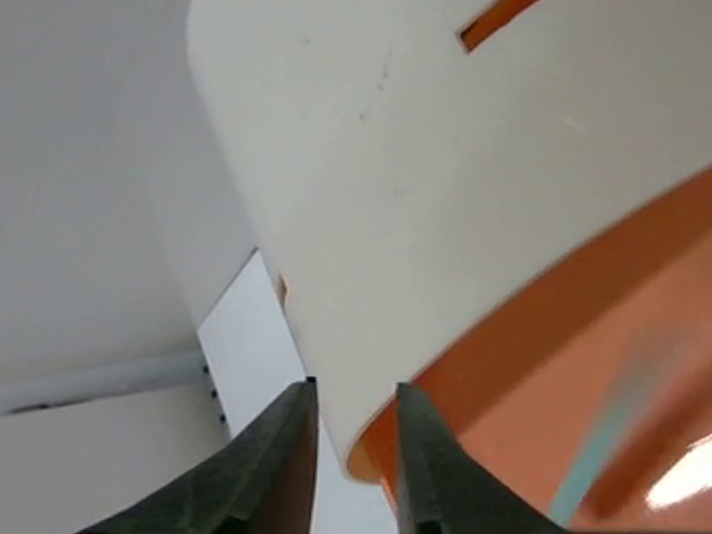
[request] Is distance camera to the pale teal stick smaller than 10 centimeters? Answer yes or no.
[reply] no
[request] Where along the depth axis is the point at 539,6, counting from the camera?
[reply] 17.0 centimeters
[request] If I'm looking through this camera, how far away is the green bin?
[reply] green bin not found
